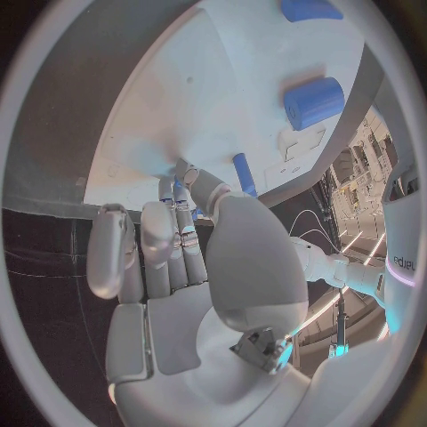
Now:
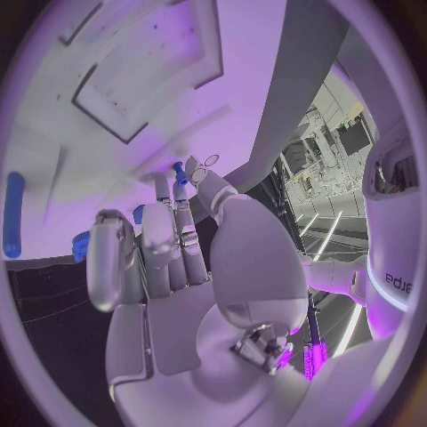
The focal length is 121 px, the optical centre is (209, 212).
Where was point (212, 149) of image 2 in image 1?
[297, 164]
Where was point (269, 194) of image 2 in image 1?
[317, 199]
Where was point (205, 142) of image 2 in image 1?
[297, 160]
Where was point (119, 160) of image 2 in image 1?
[266, 162]
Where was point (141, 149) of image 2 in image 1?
[276, 160]
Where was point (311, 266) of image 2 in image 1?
[347, 267]
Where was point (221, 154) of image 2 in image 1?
[299, 166]
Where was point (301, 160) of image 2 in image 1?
[348, 170]
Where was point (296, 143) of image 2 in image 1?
[345, 151]
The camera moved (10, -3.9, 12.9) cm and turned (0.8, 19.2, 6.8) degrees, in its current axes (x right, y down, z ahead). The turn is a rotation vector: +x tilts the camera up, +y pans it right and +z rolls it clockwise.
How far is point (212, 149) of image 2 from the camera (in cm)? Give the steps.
Match in image 1: (297, 164)
Lens distortion: too large to triangulate
Depth by eye ~ 14.4 cm
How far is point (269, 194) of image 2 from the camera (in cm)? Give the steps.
Match in image 1: (317, 199)
Lens distortion: too large to triangulate
Depth by eye ~ 65.3 cm
